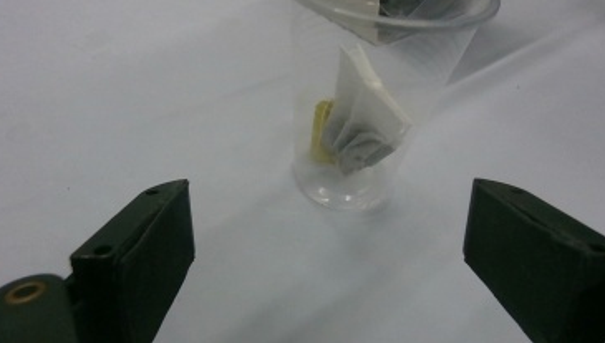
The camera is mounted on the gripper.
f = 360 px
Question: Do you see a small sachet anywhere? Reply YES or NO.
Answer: YES

